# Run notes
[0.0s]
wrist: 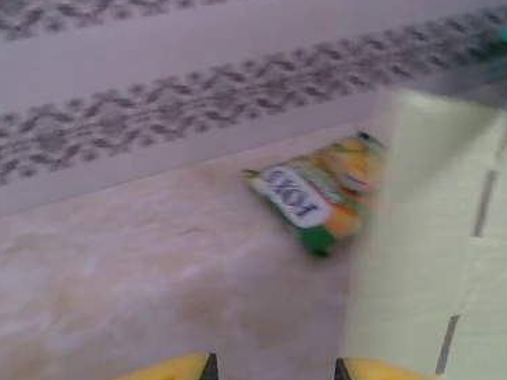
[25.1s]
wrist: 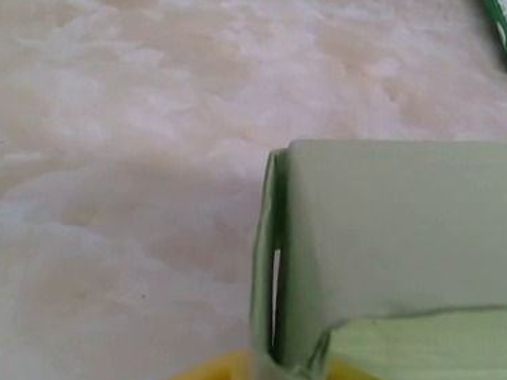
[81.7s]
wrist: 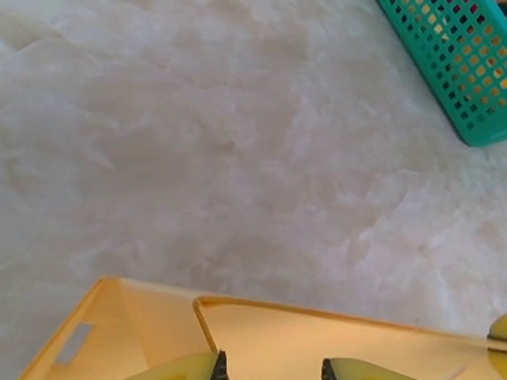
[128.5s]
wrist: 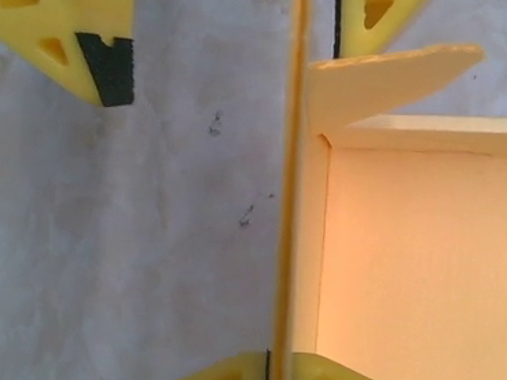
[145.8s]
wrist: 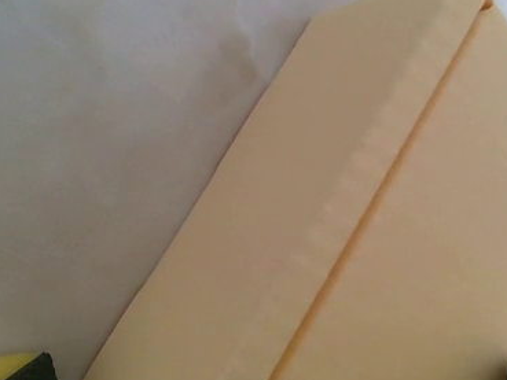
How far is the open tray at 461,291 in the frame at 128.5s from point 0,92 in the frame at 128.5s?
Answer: Approx. 11.2 inches
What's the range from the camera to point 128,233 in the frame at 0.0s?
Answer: Approx. 20.0 inches
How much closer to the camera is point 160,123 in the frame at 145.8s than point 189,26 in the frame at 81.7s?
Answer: 11.9 inches
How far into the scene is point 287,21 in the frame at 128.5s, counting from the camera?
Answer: Approx. 11.2 inches
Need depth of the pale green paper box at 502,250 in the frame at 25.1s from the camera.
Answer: Approx. 2.2 inches
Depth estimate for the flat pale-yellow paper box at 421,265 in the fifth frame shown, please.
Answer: Approx. 3.1 inches
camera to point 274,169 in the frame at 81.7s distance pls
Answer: Approx. 14.7 inches
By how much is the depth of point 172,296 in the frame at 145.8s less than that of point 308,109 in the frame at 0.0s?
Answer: 21.3 inches
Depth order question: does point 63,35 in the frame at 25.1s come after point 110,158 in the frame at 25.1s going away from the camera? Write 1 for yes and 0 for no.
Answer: 1
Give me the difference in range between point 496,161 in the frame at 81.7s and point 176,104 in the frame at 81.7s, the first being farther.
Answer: Approx. 5.4 inches
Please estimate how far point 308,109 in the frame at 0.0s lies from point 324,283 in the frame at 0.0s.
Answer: Approx. 10.1 inches
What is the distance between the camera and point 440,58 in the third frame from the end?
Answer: Approx. 18.6 inches
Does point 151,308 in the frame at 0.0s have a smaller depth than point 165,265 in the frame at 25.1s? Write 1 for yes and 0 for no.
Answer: 0
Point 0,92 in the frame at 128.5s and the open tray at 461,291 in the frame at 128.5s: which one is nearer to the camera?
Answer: The open tray at 461,291 in the frame at 128.5s
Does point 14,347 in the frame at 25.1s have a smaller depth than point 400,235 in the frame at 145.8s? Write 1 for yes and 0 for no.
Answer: 0
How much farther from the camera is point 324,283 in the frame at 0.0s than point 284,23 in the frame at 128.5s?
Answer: 5.8 inches
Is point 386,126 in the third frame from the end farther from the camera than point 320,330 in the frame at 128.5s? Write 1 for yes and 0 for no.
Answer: 1
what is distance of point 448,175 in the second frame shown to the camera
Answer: Approx. 2.6 inches
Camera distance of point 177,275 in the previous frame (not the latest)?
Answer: Approx. 10.5 inches
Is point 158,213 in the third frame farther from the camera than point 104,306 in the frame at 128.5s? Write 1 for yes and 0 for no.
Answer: 1
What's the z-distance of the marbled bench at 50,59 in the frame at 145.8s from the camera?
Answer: Approx. 3.3 inches
